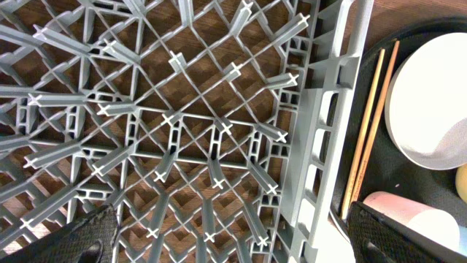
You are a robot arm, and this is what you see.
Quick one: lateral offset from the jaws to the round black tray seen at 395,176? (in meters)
Right: 0.241 m.
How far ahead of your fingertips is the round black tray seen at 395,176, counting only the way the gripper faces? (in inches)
8.5 in.
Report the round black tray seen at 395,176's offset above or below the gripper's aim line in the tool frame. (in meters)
Down: 0.142 m.
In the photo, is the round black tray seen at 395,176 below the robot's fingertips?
No.
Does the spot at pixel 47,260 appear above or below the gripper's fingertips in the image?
Below.
